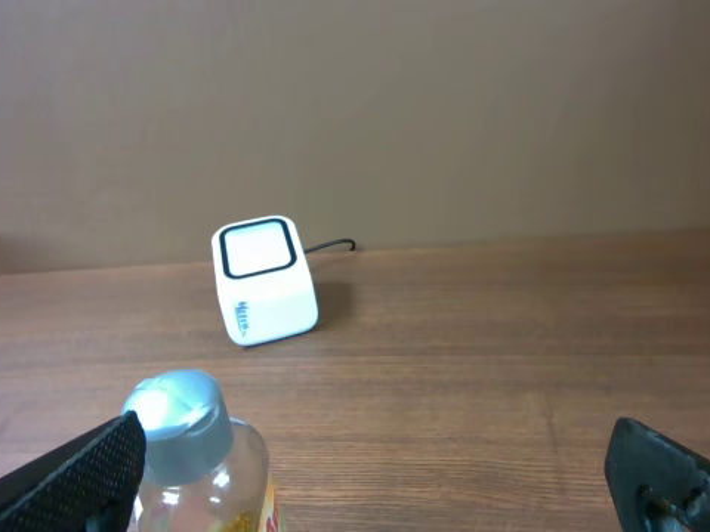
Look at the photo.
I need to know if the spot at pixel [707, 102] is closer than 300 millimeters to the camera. No.
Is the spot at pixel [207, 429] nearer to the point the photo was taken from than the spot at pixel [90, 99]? Yes.
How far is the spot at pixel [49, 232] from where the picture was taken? 710 millimeters.
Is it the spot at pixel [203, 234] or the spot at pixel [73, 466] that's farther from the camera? The spot at pixel [203, 234].
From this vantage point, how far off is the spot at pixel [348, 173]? 603 millimeters.
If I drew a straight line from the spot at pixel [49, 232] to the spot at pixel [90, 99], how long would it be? 221 millimeters.
